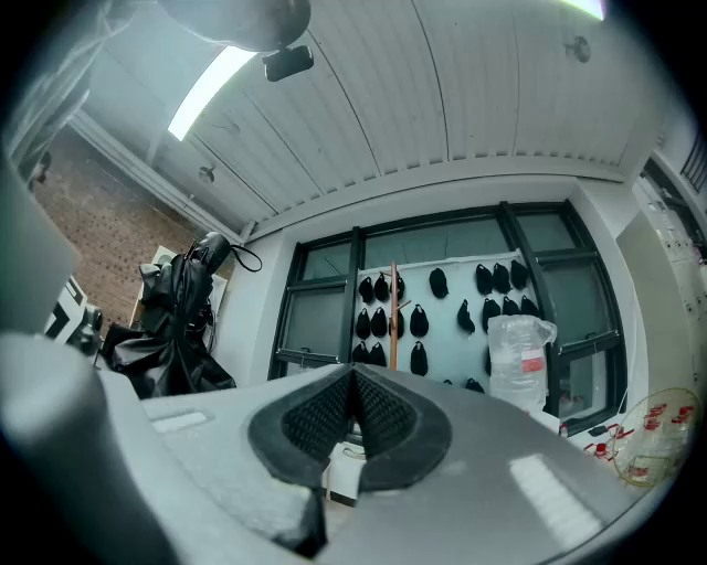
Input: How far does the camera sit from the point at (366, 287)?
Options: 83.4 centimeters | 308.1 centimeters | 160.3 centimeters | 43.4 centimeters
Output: 160.3 centimeters
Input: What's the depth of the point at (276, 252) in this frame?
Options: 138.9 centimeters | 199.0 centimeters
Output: 199.0 centimeters
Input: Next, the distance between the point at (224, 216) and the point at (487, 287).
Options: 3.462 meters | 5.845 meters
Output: 3.462 meters
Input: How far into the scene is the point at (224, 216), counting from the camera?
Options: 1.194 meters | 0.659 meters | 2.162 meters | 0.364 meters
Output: 2.162 meters
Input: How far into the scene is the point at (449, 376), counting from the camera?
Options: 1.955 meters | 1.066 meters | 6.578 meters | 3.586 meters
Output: 1.066 meters
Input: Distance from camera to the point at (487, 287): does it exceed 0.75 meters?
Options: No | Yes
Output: Yes
